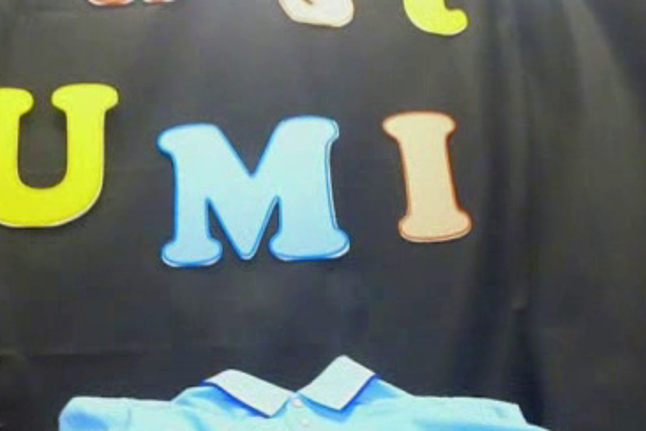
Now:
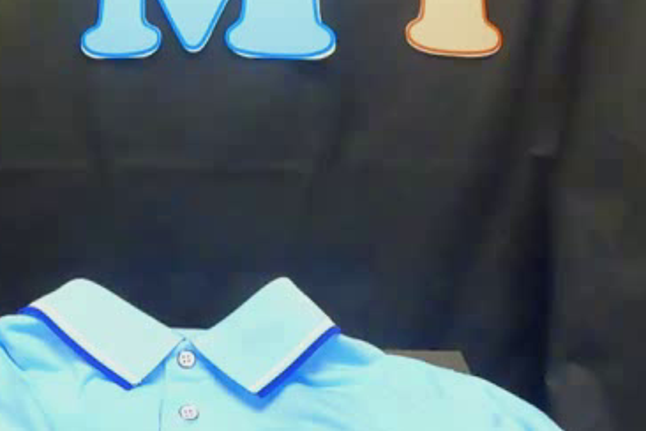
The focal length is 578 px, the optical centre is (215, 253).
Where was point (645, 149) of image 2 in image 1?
[594, 278]
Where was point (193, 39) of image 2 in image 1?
[245, 249]
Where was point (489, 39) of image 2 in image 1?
[462, 223]
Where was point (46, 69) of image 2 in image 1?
[135, 274]
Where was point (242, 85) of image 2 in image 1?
[284, 281]
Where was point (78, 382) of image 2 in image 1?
[237, 418]
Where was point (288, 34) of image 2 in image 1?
[314, 240]
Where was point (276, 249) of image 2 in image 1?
hidden
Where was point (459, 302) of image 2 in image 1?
out of view
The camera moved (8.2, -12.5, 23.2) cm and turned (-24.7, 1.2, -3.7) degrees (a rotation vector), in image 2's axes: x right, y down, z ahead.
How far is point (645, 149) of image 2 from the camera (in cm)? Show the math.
Same point in image 1: (594, 278)
Lens distortion: too large to triangulate
Depth ≈ 66.8 cm
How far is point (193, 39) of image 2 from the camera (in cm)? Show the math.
Same point in image 1: (245, 249)
Lens distortion: too large to triangulate
Depth ≈ 74.2 cm
